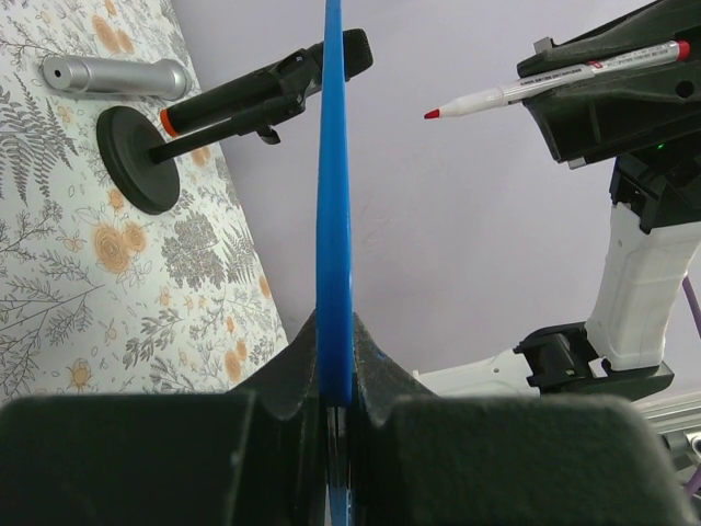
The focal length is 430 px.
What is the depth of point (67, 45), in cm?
39.7
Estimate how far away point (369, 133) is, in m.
0.743
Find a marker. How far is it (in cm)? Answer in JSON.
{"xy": [675, 49], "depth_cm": 20.0}
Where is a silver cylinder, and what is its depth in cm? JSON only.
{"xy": [164, 79], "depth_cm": 50.0}
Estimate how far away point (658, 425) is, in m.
0.751
